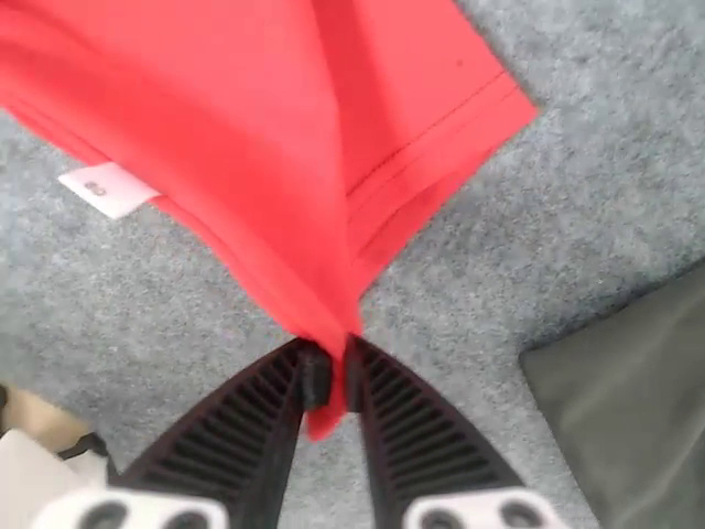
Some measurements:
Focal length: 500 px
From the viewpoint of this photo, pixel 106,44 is 15.6 cm away.
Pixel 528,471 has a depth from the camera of 25.1 cm.
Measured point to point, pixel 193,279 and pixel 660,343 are 19.7 cm apart.
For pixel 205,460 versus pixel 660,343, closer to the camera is pixel 205,460.
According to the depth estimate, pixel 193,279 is 20.1 cm from the camera.
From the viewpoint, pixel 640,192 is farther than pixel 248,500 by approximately 12.2 cm.
